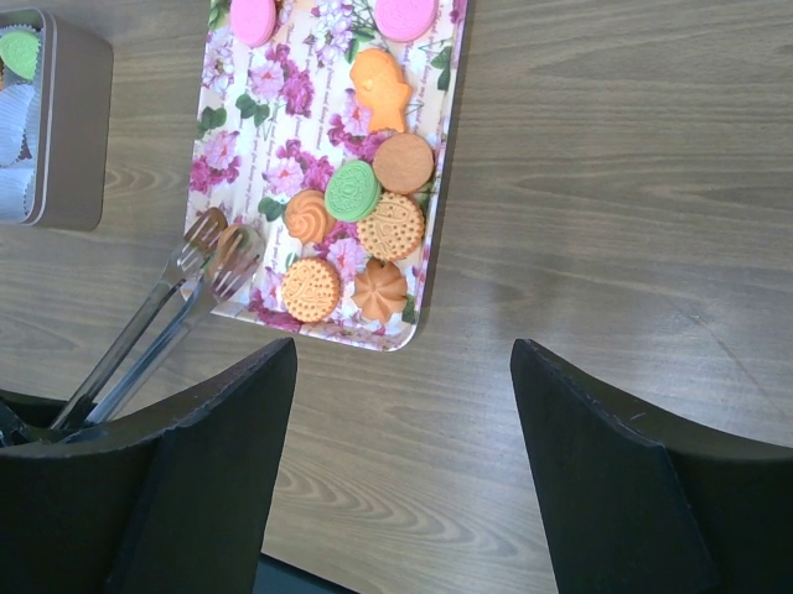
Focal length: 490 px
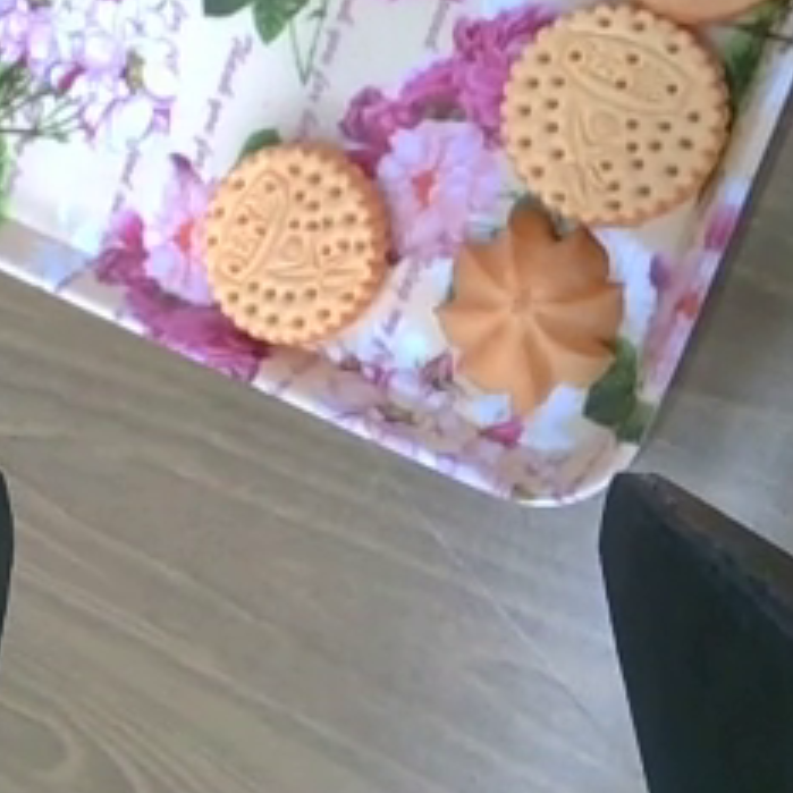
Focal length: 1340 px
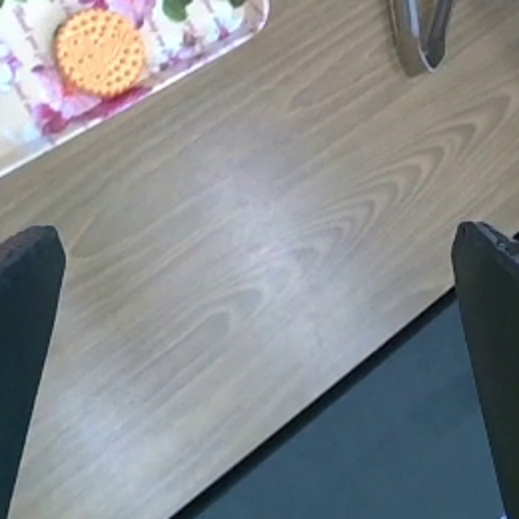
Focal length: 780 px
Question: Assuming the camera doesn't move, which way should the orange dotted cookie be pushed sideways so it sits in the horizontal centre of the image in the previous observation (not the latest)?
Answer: Left

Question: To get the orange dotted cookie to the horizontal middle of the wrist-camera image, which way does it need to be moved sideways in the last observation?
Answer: Right

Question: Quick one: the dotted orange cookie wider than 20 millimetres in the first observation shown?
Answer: Yes

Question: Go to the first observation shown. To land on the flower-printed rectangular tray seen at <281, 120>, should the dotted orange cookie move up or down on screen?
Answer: Up

